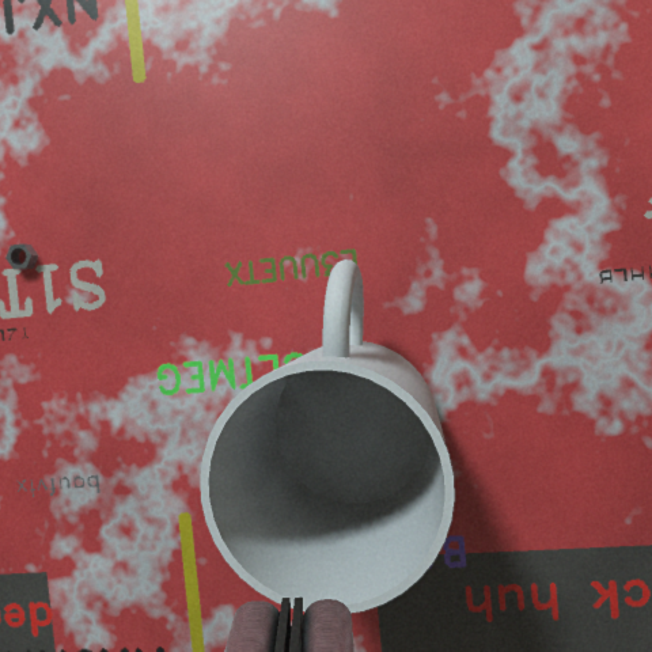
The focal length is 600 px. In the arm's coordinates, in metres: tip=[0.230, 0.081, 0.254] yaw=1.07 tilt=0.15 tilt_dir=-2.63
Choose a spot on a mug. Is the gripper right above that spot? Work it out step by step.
Mug: at (330, 469)
Going straight down, the gripper lands at: (355, 446)
Gap right in the picture ≈ -0.013 m
Gap up in the picture ≈ -0.013 m
Picture right, in the arm's axes = (cos(yaw), sin(yaw)) = (cos(1.07), sin(1.07)) = (0.480, 0.877)
Picture up, in the arm's axes = (-sin(yaw), cos(yaw)) = (-0.877, 0.480)
Move = gap right × picture right + gap up × picture up = -0.013 × (0.480, 0.877) + (-0.013) × (-0.877, 0.480) = (0.005, -0.018) m
Goal = tip + move = (0.230, 0.081) + (0.005, -0.018) = (0.235, 0.063) m
Distance to move = √(0.005² + (-0.018)²) = 0.019 m
Lined up (within 0.02 m)? 0.019 < 0.02, so yes
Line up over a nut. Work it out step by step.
Nut: at (15, 253)
Going straight down, the gripper lands at: (355, 446)
Gap right in the picture ≈ -0.181 m
Gap up in the picture ≈ 0.103 m
Picture right, in the arm's axes = (cos(yaw), sin(yaw)) = (cos(1.07), sin(1.07)) = (0.480, 0.877)
Picture up, in the arm's axes = (-sin(yaw), cos(yaw)) = (-0.877, 0.480)
Move = gap right × picture right + gap up × picture up = -0.181 × (0.480, 0.877) + 0.103 × (-0.877, 0.480) = (-0.177, -0.109) m
Goal = tip + move = (0.230, 0.081) + (-0.177, -0.109) = (0.053, -0.028) m
Distance to move = √((-0.177)² + (-0.109)²) = 0.208 m
Already lined up (within 0.02 m)? 0.208 ≥ 0.02, so no
